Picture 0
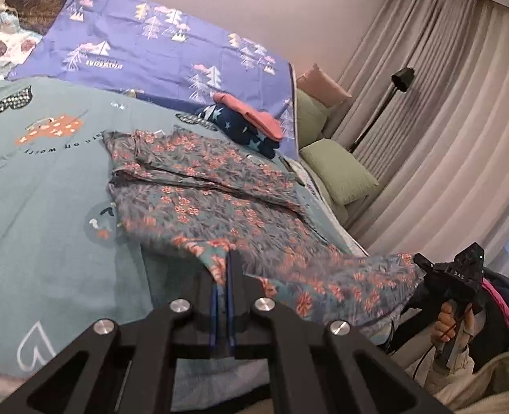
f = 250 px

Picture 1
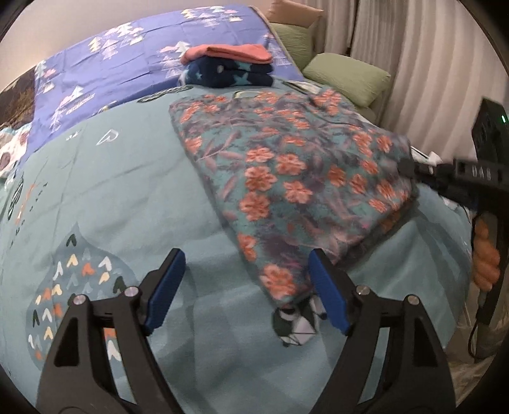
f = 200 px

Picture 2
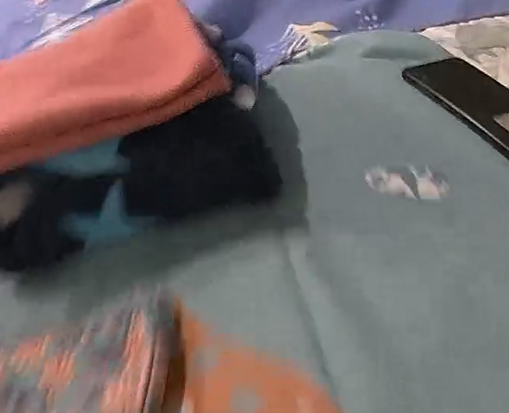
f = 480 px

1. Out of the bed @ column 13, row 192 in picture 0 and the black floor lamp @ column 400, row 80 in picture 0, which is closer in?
The bed
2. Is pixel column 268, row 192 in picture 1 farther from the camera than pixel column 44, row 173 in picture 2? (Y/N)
N
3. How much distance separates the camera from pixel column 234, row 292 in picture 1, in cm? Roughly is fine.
11 cm
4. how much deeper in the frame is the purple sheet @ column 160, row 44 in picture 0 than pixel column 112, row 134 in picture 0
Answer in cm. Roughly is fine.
57 cm
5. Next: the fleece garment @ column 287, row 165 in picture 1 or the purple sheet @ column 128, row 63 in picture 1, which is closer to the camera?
The fleece garment
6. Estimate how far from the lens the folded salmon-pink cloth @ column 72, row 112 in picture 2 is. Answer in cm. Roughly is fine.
21 cm
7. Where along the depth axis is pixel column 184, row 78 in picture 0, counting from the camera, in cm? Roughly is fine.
95 cm
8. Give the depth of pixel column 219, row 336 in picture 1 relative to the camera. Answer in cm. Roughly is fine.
9 cm
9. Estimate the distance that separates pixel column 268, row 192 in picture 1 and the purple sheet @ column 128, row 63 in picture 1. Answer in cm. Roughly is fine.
99 cm
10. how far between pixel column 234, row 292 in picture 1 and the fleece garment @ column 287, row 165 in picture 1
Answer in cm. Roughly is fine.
9 cm
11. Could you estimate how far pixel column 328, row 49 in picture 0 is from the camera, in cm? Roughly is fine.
154 cm
